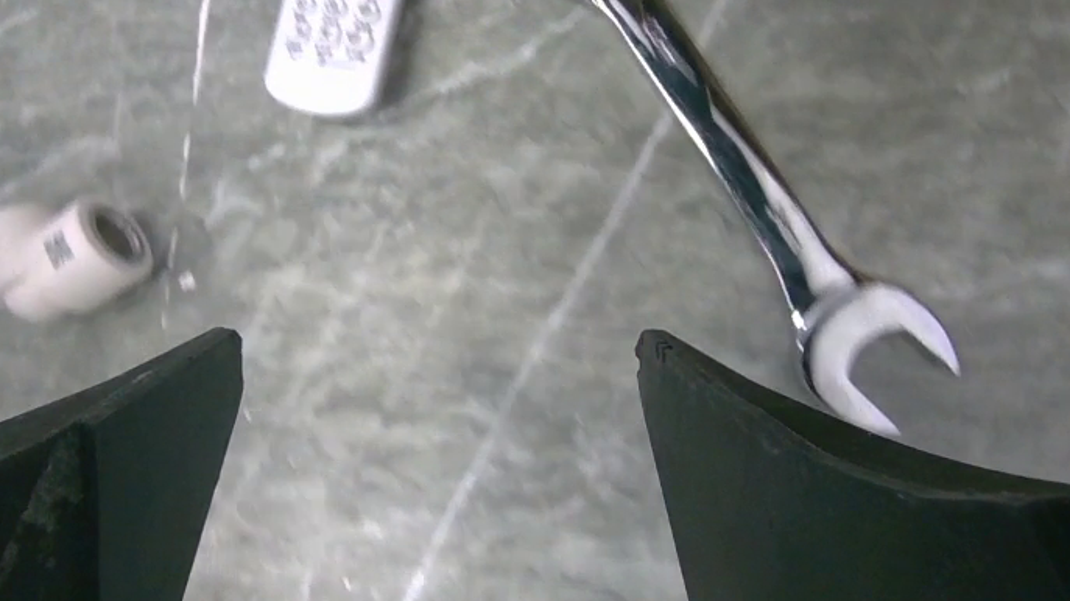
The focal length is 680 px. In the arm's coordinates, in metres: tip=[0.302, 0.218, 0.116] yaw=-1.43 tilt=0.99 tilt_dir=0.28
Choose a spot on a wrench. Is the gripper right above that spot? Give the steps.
Wrench: at (849, 307)
Where the gripper would land: (508, 337)
Error right in the picture: about 0.117 m
Error up in the picture: about 0.011 m
Picture right, in the arm's axes = (cos(yaw), sin(yaw)) = (cos(-1.43), sin(-1.43)) = (0.140, -0.990)
Picture up, in the arm's axes = (-sin(yaw), cos(yaw)) = (0.990, 0.140)
Move = error right * picture right + error up * picture up = 0.117 * (0.140, -0.990) + 0.011 * (0.990, 0.140) = (0.027, -0.114) m
Target = tip + move = (0.302, 0.218) + (0.027, -0.114) = (0.329, 0.104) m
Distance to move = sqrt(0.027^2 + (-0.114)^2) = 0.117 m
Lined up (within 0.02 m)? 0.117 >= 0.02, so no
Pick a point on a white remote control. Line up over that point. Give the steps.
White remote control: at (330, 47)
Where the gripper would land: (508, 337)
Error right in the picture: about -0.061 m
Error up in the picture: about 0.108 m
Picture right, in the arm's axes = (cos(yaw), sin(yaw)) = (cos(-1.43), sin(-1.43)) = (0.140, -0.990)
Picture up, in the arm's axes = (-sin(yaw), cos(yaw)) = (0.990, 0.140)
Move = error right * picture right + error up * picture up = -0.061 * (0.140, -0.990) + 0.108 * (0.990, 0.140) = (0.098, 0.076) m
Target = tip + move = (0.302, 0.218) + (0.098, 0.076) = (0.400, 0.294) m
Distance to move = sqrt(0.098^2 + 0.076^2) = 0.124 m
Lined up before the move (within 0.02 m)? 0.124 >= 0.02, so no
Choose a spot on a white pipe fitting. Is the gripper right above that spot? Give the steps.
White pipe fitting: at (66, 260)
Where the gripper would land: (508, 337)
Error right in the picture: about -0.158 m
Error up in the picture: about 0.028 m
Picture right, in the arm's axes = (cos(yaw), sin(yaw)) = (cos(-1.43), sin(-1.43)) = (0.140, -0.990)
Picture up, in the arm's axes = (-sin(yaw), cos(yaw)) = (0.990, 0.140)
Move = error right * picture right + error up * picture up = -0.158 * (0.140, -0.990) + 0.028 * (0.990, 0.140) = (0.006, 0.160) m
Target = tip + move = (0.302, 0.218) + (0.006, 0.160) = (0.308, 0.378) m
Distance to move = sqrt(0.006^2 + 0.160^2) = 0.160 m
Lined up (within 0.02 m)? 0.160 >= 0.02, so no
